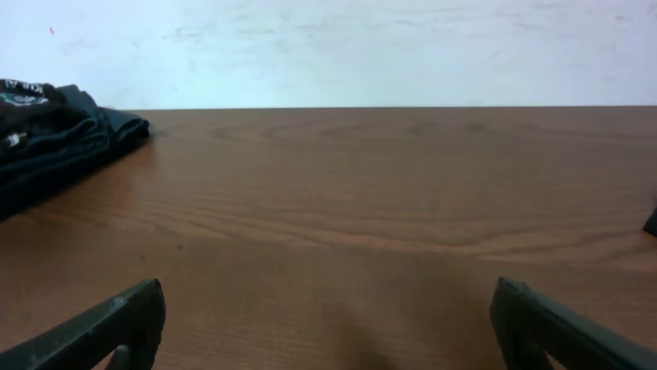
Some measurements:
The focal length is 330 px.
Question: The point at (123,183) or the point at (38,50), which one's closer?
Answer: The point at (123,183).

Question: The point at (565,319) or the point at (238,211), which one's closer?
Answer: The point at (565,319).

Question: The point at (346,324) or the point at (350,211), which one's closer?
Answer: The point at (346,324).

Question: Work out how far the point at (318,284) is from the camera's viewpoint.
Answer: 0.296m.

